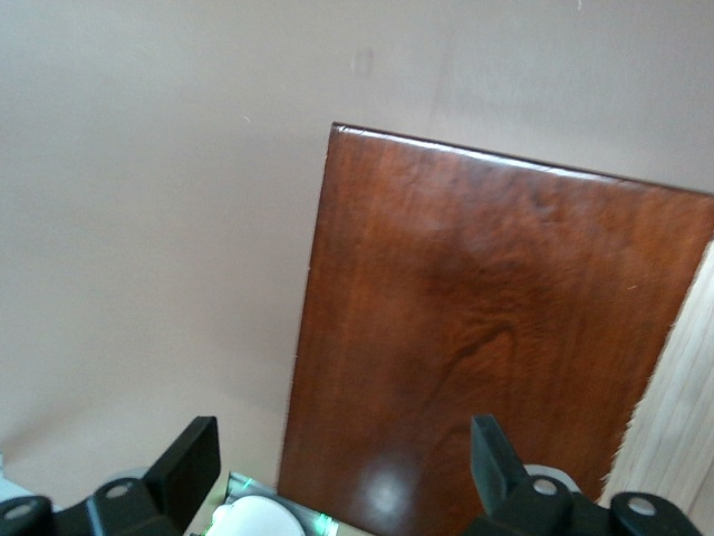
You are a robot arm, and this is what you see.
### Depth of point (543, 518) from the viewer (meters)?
around 0.094 m

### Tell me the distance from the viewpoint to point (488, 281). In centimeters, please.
around 30.6 cm

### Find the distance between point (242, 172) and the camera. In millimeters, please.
around 576 mm

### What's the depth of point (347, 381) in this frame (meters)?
around 0.360 m

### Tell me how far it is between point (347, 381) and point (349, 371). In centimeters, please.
around 1.0 cm

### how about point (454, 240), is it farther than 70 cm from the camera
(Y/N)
N

